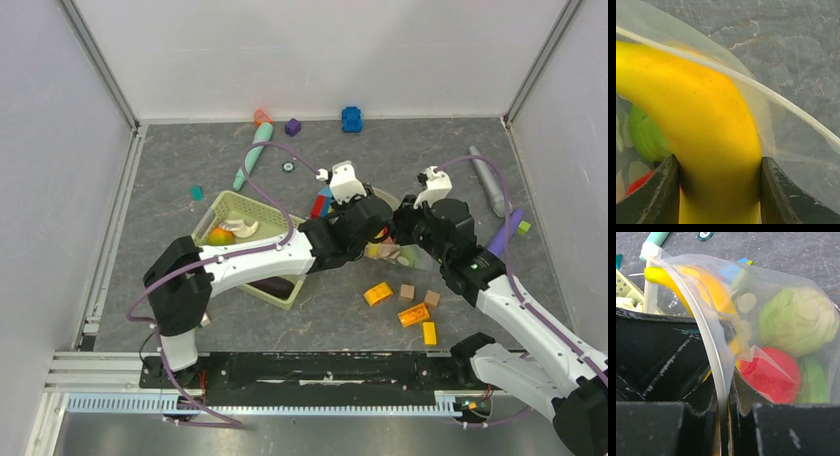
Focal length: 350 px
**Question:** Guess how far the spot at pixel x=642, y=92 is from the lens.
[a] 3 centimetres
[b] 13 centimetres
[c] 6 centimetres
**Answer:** [b] 13 centimetres

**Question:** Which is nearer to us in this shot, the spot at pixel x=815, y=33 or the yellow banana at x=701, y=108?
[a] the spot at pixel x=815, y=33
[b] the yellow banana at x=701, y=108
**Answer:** [b] the yellow banana at x=701, y=108

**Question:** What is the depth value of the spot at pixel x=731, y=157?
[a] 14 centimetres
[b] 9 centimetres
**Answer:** [a] 14 centimetres

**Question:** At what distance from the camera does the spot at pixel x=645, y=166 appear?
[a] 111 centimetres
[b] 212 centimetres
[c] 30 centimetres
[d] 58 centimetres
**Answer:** [c] 30 centimetres

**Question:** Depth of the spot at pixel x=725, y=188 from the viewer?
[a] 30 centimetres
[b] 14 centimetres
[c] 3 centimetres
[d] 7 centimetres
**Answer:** [b] 14 centimetres

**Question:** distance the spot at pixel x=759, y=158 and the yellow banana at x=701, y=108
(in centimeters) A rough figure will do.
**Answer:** 3 centimetres.

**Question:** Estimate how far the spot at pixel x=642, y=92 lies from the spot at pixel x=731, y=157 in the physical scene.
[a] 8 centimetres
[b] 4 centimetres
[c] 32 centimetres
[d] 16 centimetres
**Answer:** [b] 4 centimetres

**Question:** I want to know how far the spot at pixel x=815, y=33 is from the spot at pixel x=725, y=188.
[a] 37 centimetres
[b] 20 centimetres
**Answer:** [a] 37 centimetres

